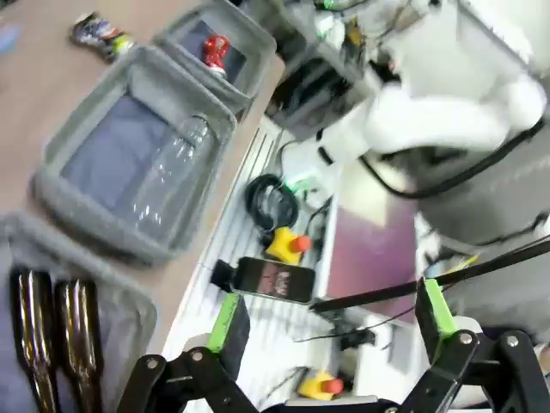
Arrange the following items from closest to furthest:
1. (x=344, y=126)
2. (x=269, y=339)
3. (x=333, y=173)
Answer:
1. (x=269, y=339)
2. (x=344, y=126)
3. (x=333, y=173)

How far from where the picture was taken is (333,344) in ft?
2.71

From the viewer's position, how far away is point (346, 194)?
999mm

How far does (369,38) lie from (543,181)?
180.4cm

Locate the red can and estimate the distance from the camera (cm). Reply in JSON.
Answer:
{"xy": [215, 51], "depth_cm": 59.4}

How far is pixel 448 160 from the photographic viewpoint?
7.323 ft

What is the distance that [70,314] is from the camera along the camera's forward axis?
0.27 m

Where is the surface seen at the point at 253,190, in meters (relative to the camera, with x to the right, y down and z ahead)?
(-0.057, -0.053, 0.784)

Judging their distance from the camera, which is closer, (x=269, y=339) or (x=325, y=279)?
(x=269, y=339)

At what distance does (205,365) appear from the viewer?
0.317 feet

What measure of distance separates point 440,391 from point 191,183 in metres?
0.46

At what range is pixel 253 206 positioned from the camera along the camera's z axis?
0.77 meters

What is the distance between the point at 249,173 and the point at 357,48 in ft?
4.85

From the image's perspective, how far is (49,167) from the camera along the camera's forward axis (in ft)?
1.05

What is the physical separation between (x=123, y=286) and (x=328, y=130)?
2.098 feet

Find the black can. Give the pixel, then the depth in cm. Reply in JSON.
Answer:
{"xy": [99, 35], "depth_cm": 42.3}

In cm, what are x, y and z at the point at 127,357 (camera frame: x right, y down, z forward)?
(-18.9, 18.7, 33.8)

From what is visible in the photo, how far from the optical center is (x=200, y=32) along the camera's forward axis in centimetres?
63.8

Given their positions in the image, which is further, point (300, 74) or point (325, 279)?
point (300, 74)
